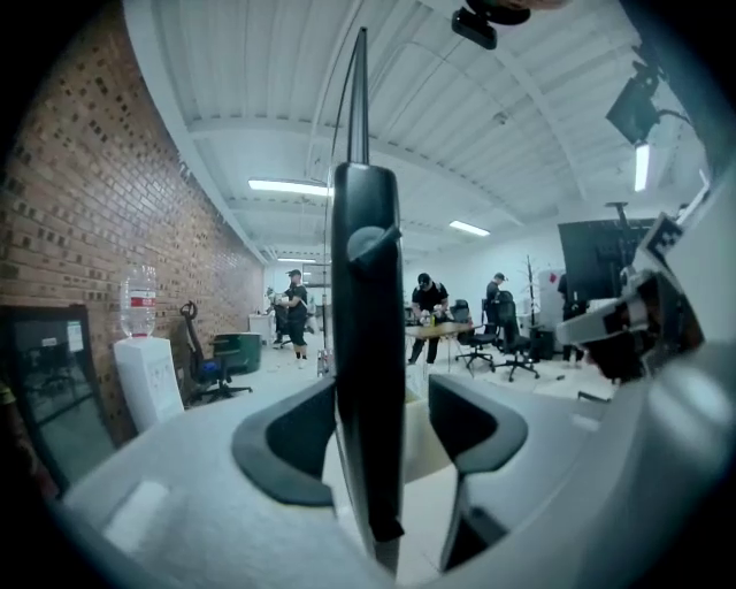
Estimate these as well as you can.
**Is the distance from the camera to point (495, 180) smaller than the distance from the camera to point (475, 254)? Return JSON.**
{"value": true}

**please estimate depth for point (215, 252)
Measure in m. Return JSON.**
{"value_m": 1.81}

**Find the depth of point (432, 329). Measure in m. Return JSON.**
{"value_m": 1.82}

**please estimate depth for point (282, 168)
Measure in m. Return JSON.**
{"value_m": 1.70}

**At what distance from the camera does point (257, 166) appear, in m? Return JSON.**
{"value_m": 1.57}

